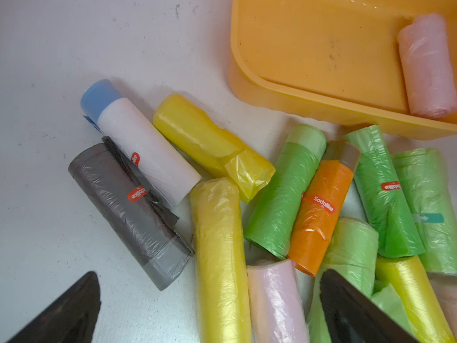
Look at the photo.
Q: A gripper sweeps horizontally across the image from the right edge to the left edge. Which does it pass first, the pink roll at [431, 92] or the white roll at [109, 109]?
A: The pink roll.
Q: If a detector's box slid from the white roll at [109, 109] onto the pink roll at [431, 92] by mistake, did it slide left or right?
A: Right.
